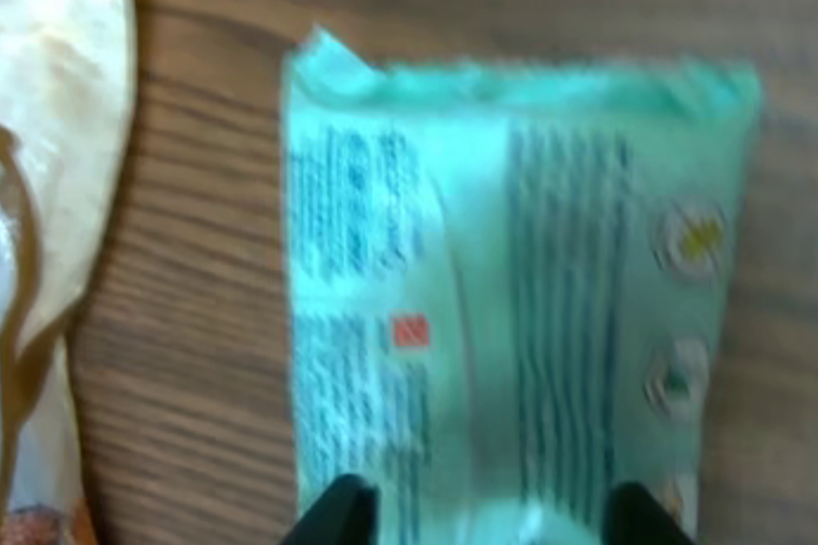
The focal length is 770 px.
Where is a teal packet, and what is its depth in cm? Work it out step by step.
Location: (510, 207)
Edges: (293, 346), (706, 378)
Size in pixels = sqrt((706 - 293)^2 + (378 - 346)^2) = 414 px
True size: about 6.6 cm
Distance from the camera = focal length * true size / size in pixels = 770 * 6.6 / 414 = 12.3 cm
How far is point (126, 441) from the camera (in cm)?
16.0
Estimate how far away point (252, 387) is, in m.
0.155
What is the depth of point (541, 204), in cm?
11.3
